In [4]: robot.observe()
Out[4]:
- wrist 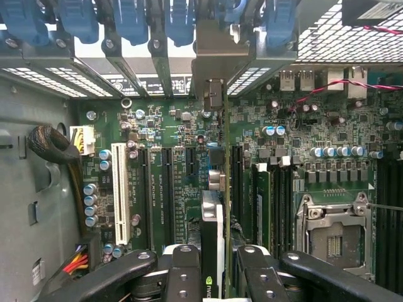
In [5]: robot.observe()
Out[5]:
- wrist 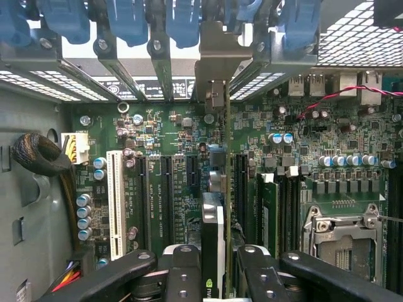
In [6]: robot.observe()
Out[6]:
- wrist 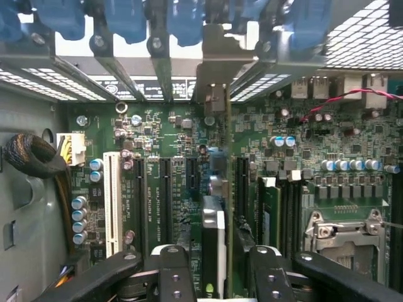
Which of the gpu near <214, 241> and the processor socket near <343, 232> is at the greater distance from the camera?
the processor socket
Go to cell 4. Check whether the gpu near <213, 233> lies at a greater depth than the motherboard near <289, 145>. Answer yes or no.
no
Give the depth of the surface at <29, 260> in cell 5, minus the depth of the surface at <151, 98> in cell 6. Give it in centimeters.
-4.3 cm
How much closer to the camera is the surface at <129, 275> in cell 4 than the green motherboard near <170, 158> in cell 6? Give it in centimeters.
11.5 cm
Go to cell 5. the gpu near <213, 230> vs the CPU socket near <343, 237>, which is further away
the CPU socket
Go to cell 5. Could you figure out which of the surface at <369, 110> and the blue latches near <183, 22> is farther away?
the surface at <369, 110>
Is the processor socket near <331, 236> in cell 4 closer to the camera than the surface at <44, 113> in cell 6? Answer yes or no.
no
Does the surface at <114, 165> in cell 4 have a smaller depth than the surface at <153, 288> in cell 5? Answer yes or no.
no
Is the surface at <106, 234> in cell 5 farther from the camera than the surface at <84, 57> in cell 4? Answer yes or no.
yes
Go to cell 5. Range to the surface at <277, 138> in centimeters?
20.7 cm
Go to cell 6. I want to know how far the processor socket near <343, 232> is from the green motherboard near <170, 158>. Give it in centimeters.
16.3 cm
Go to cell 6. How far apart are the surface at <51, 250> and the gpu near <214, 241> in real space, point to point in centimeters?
12.6 cm
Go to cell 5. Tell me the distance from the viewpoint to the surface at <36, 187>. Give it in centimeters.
15.8 cm
